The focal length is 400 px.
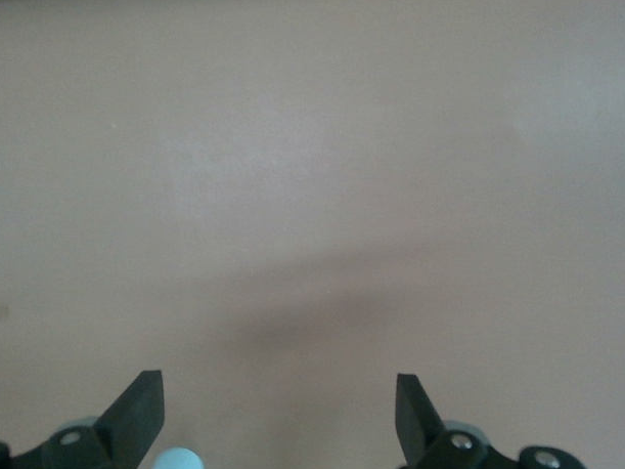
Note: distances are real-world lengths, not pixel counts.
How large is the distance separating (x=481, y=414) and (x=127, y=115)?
740mm

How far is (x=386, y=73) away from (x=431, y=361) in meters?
0.465

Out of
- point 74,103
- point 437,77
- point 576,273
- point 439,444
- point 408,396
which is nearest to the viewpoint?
point 439,444

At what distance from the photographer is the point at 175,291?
59.9 centimetres

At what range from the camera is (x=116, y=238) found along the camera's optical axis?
584 mm

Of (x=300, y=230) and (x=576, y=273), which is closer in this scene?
(x=300, y=230)

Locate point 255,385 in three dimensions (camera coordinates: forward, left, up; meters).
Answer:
(0.625, 0.091, -0.240)

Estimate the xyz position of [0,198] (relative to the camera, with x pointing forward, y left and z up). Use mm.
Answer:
(564, 451, 53)

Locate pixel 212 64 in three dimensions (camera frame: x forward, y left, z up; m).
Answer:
(0.577, 0.147, 0.249)

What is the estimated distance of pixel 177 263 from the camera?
23.47 inches

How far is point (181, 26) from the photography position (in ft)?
1.866

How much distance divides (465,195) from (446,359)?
0.892 ft

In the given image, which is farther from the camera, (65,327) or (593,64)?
(593,64)

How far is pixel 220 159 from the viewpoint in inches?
23.22

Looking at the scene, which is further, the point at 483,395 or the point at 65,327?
the point at 483,395

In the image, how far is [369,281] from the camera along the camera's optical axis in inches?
24.72

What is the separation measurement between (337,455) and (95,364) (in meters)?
0.411

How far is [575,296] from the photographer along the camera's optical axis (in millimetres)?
665

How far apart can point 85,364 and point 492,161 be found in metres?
0.708

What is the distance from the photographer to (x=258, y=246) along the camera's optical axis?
60.6 cm

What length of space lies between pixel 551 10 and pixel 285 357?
68.8 centimetres

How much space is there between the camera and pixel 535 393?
0.673 metres

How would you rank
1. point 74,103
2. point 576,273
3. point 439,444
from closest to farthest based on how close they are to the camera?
1. point 439,444
2. point 74,103
3. point 576,273
